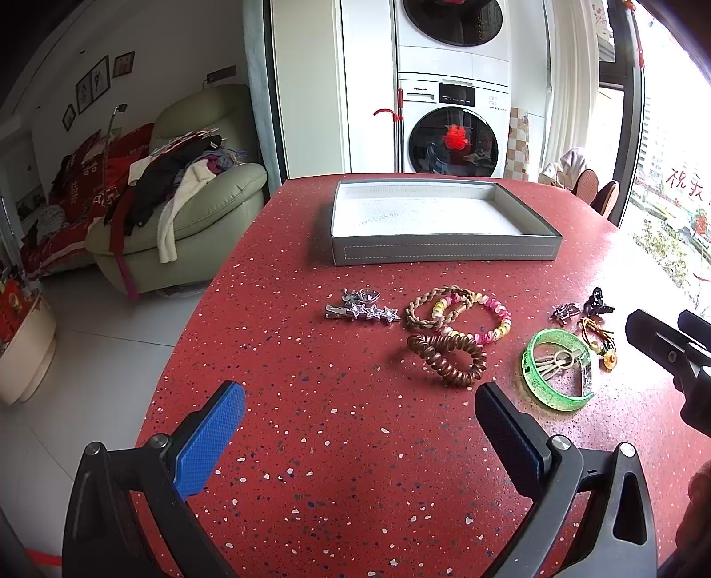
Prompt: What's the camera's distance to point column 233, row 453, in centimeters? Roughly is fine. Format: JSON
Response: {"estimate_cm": 15}

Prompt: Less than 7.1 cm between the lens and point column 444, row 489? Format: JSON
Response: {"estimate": false}

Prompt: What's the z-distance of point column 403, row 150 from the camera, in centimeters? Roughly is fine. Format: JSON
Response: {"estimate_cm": 112}

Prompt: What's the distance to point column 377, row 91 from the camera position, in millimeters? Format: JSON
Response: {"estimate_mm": 1071}

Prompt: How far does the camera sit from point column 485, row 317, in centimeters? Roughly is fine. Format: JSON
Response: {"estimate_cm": 23}

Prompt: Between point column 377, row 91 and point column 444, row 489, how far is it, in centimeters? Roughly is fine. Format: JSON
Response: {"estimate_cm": 150}

